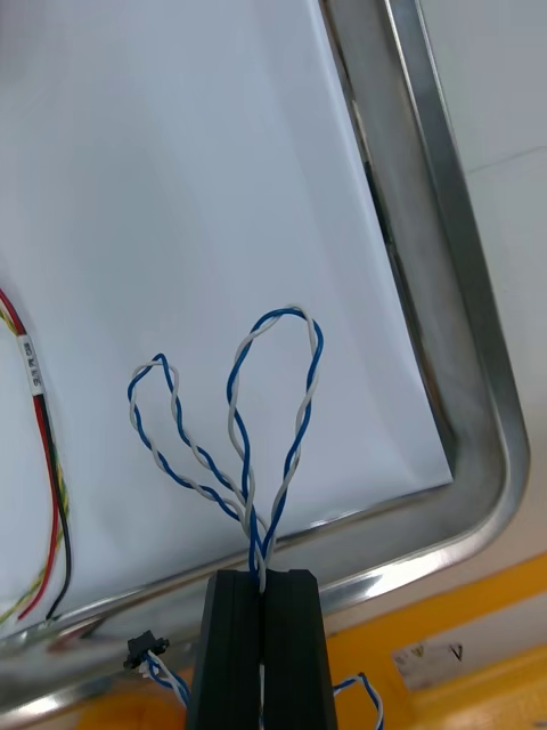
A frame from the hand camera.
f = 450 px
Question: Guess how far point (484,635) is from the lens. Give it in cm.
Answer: 18.1

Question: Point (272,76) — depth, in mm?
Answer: 169

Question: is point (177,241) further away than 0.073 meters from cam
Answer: Yes

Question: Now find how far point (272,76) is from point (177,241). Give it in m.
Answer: 0.072

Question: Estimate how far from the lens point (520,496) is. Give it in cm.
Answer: 17.2

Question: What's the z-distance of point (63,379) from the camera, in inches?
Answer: 7.0

